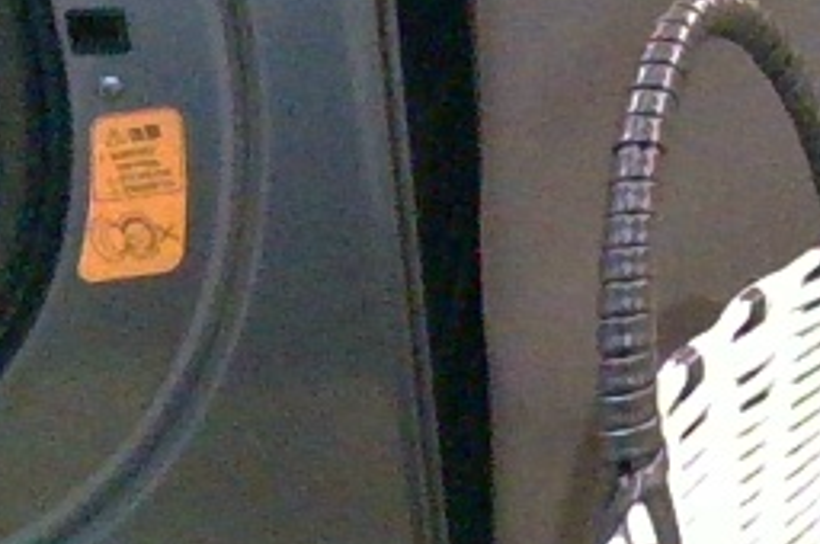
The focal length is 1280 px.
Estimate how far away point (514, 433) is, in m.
0.50
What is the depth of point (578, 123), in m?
0.43
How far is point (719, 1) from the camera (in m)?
0.28
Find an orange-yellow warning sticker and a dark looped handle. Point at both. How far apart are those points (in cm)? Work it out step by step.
Orange-yellow warning sticker: pixel (132, 196), depth ≈ 42.7 cm
Dark looped handle: pixel (632, 235), depth ≈ 24.4 cm
Gap in the image plane ≈ 15.6 cm
Depth gap = 42.7 − 24.4 = 18.3 cm
Total distance = √(gap in the image plane² + depth gap²) = √(15.6² + 18.3²) = 24.0 cm
